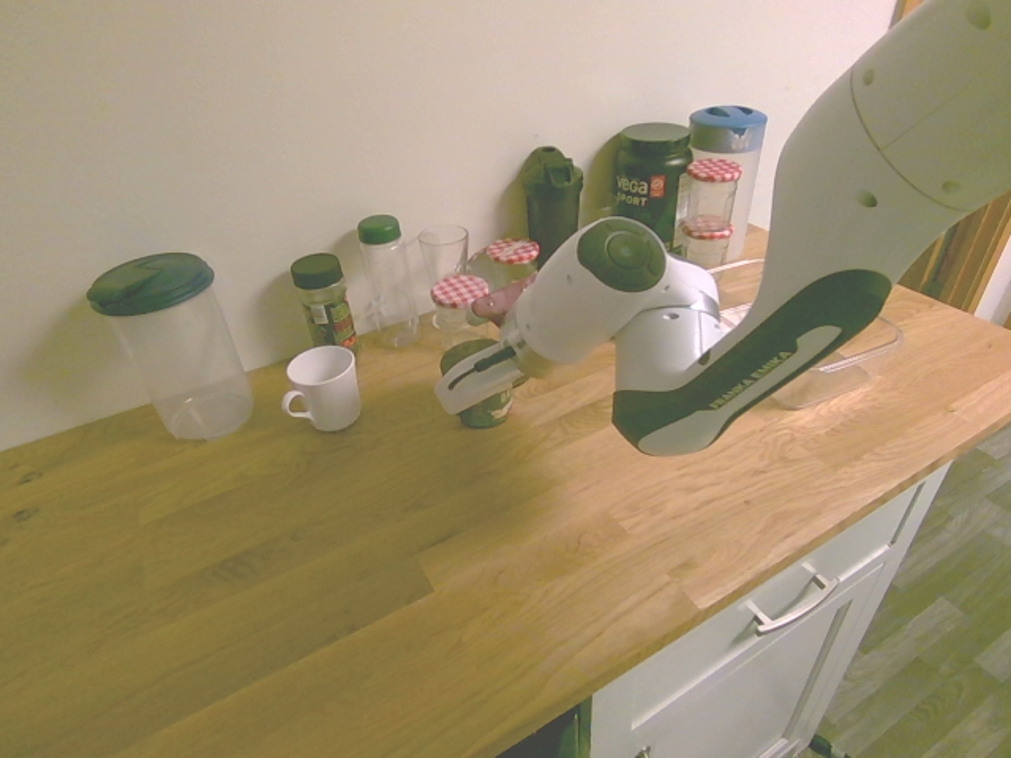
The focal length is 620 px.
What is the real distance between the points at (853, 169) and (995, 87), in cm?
6.2
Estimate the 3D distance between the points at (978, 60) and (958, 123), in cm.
2.4
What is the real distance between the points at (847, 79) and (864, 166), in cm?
5.0
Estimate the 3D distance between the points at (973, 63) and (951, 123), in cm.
2.3
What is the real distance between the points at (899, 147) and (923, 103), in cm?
2.0
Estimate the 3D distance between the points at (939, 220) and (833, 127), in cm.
6.8
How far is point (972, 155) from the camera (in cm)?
27.1
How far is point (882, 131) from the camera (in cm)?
29.0
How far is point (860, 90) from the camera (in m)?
0.30
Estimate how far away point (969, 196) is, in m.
0.28
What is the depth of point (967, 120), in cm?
26.5
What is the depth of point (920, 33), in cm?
27.5
